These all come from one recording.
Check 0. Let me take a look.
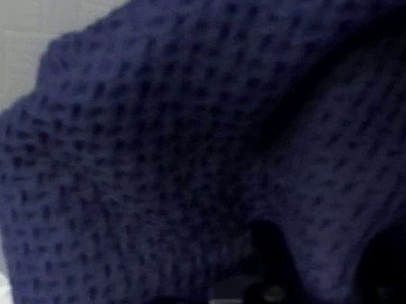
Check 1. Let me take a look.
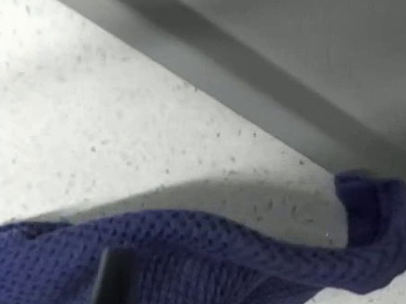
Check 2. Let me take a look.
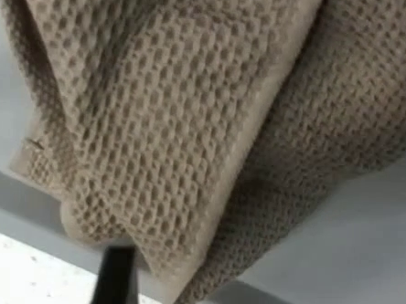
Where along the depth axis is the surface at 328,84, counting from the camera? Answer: 23.6 centimetres from the camera.
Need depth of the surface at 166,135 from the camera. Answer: Around 22.7 centimetres.
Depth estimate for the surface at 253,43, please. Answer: The surface at 253,43 sits about 21.8 centimetres away.
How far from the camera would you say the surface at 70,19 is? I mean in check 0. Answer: It's 15.8 centimetres away.
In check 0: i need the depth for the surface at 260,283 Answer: Roughly 12.4 centimetres from the viewpoint.
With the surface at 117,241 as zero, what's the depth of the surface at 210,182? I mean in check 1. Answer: 3.8 centimetres farther.
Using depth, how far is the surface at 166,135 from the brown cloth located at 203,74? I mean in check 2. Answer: It's about 2.4 centimetres.
